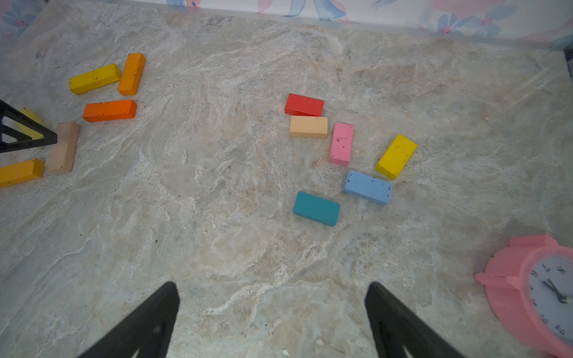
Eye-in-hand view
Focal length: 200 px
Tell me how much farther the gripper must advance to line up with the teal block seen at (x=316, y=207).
172 millimeters more.
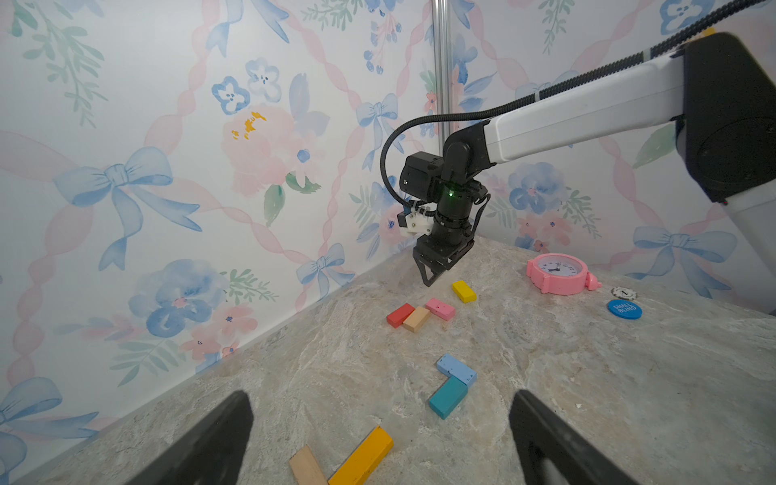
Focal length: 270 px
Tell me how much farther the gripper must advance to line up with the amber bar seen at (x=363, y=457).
140 millimeters more.
